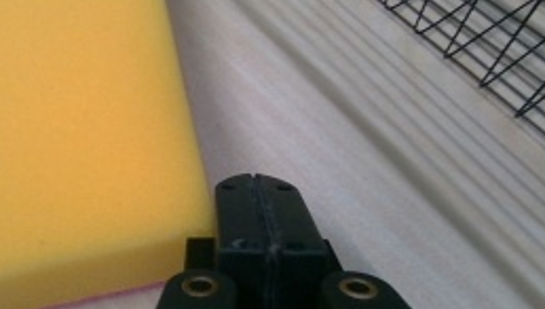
Between the point at column 55, row 271 and the point at column 205, row 49, the one lying at greater depth is the point at column 205, row 49.
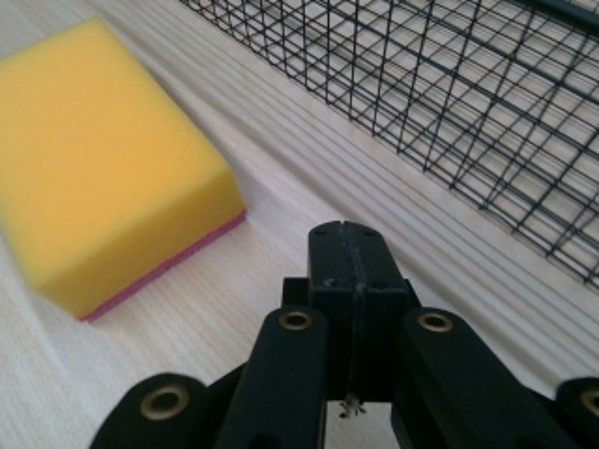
Between the point at column 10, row 311 and the point at column 315, row 111, the one lying at greater depth is the point at column 315, row 111.
